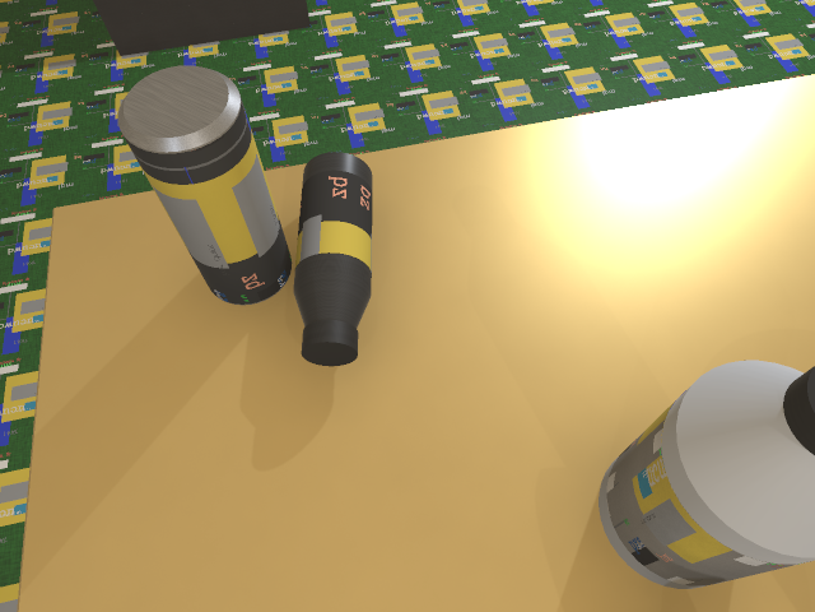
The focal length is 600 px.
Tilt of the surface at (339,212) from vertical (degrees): 77
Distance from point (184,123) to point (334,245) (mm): 104
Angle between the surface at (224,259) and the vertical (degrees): 0
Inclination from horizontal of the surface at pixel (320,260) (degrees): 12
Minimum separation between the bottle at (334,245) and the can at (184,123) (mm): 6
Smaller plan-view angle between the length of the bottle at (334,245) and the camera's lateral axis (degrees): 89
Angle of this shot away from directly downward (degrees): 30
